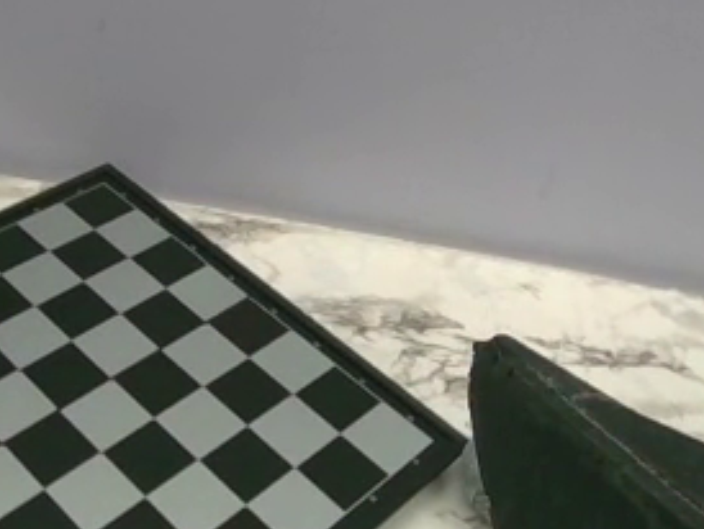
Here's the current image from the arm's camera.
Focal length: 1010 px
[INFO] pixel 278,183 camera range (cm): 70
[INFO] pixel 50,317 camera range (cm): 57
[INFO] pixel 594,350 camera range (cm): 66
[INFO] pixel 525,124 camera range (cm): 66
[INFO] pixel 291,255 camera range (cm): 68
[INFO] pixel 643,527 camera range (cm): 9
